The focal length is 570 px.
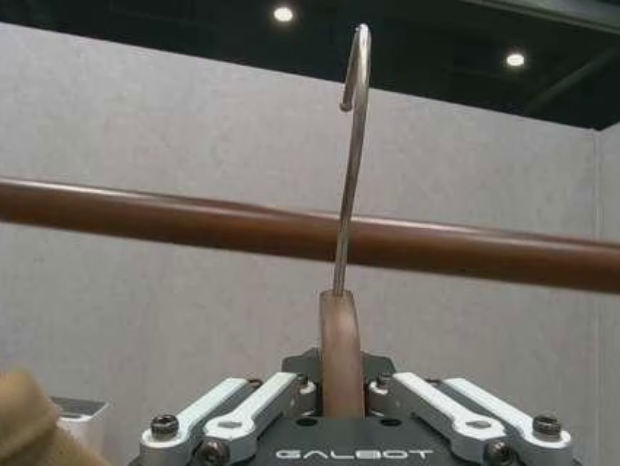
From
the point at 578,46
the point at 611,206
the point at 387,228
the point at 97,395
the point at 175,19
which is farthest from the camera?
the point at 175,19

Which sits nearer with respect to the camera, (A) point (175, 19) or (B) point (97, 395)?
(B) point (97, 395)

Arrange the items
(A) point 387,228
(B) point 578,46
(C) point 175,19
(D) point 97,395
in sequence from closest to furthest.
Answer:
(A) point 387,228 → (D) point 97,395 → (B) point 578,46 → (C) point 175,19

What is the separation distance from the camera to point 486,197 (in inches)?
80.88

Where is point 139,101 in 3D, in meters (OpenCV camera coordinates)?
(-0.573, -0.443, 1.916)

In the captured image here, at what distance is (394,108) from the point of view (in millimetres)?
2054

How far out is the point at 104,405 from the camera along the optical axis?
1660 millimetres

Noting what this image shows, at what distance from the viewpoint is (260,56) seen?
17.024 ft

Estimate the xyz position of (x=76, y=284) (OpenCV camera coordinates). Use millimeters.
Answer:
(-739, 162, 1800)

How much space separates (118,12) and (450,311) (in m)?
4.67

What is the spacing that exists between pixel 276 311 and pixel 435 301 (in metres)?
0.55

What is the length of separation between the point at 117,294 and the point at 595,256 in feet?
5.71

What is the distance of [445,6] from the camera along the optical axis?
4.29 meters

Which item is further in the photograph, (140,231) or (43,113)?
(43,113)

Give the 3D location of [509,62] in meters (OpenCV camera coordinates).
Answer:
(1.864, -1.594, 5.316)

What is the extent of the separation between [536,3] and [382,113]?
2.49 metres

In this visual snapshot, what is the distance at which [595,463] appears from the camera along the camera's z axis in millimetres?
1882

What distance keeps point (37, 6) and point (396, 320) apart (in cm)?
456.1

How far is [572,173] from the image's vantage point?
212.5cm

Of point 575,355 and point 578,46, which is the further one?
point 578,46

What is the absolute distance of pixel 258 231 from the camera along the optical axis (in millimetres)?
270

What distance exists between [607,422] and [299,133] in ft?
4.65

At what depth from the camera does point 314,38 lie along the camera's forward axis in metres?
5.63
